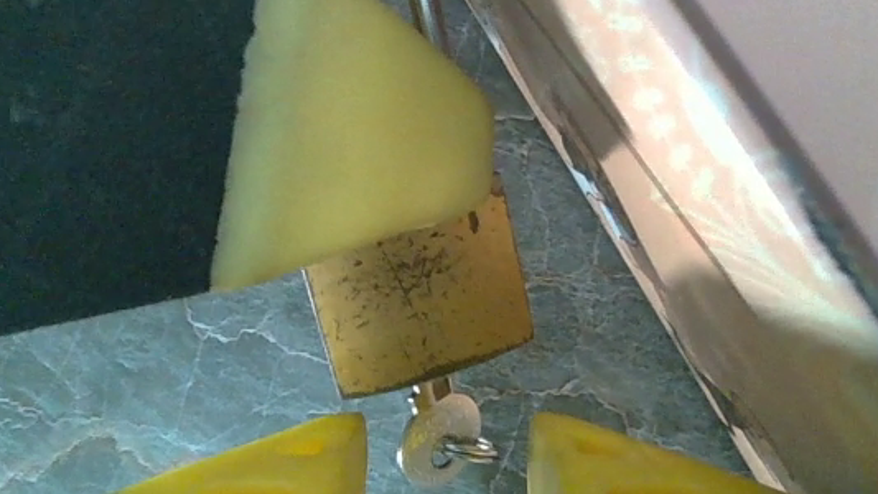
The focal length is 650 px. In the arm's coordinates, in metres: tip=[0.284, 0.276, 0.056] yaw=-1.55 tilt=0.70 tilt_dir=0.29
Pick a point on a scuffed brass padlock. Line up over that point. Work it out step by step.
Scuffed brass padlock: pixel (425, 298)
Spot straight below the gripper: (490, 416)
Offset right in the picture ≈ -0.002 m
Offset up in the picture ≈ 0.020 m
Picture right, in the arm's axes = (cos(yaw), sin(yaw)) = (cos(-1.55), sin(-1.55)) = (0.021, -1.000)
Picture up, in the arm's axes = (-sin(yaw), cos(yaw)) = (1.000, 0.021)
Move = offset right × picture right + offset up × picture up = -0.002 × (0.021, -1.000) + 0.020 × (1.000, 0.021) = (0.020, 0.002) m
Goal = tip + move = (0.284, 0.276) + (0.020, 0.002) = (0.304, 0.278) m
Distance to move = √(0.020² + 0.002²) = 0.02010 m
Lined up already (within 0.02 m)? 0.02010 ≥ 0.02, so no
